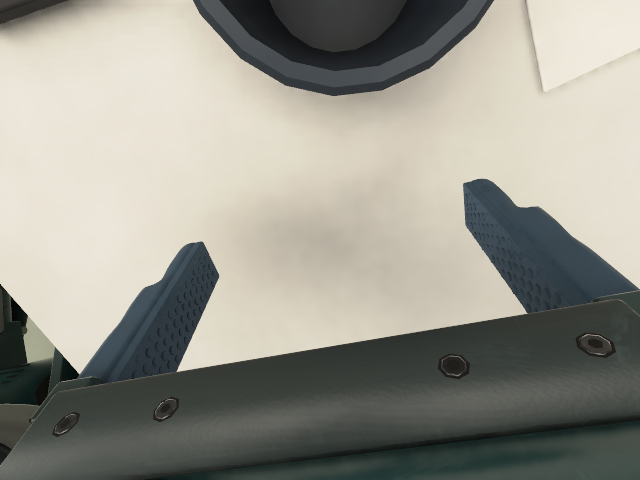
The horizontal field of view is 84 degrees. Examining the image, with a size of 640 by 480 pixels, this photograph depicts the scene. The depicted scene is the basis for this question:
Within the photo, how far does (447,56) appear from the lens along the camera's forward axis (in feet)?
0.636

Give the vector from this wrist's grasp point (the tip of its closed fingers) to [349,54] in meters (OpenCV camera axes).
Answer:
(0.008, -0.078, 0.002)

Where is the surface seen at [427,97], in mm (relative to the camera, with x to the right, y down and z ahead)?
(62, -82, 205)

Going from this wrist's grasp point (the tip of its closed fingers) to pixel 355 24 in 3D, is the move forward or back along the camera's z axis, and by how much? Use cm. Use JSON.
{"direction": "forward", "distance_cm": 3.1}

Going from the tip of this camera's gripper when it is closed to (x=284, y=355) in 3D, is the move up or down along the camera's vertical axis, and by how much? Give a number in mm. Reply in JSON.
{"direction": "down", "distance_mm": 25}

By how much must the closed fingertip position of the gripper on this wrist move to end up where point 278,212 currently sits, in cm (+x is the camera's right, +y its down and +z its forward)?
(-3.4, -1.6, 9.2)

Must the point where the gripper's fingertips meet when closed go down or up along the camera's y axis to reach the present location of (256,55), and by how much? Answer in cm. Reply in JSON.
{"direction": "up", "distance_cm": 4.6}

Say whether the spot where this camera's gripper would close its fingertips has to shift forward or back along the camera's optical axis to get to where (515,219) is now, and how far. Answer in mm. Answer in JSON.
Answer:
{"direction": "back", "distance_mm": 45}

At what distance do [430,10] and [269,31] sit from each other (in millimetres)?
55

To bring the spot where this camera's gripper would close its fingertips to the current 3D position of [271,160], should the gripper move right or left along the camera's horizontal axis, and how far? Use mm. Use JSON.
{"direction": "left", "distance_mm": 36}

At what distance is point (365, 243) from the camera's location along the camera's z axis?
0.838 feet

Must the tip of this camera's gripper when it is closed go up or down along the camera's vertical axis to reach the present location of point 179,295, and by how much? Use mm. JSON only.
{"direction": "down", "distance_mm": 23}

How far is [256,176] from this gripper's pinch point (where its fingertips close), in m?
0.100

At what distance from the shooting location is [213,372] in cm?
6.8

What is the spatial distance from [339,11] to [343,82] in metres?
0.112

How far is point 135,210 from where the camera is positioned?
247 millimetres

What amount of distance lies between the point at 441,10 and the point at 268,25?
0.063 m

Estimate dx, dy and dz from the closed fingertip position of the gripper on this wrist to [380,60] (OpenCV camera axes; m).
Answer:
(0.013, -0.049, -0.050)

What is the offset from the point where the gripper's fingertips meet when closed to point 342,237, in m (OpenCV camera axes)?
(0.011, 0.001, 0.101)

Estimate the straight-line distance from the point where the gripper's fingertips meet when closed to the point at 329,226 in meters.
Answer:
0.097
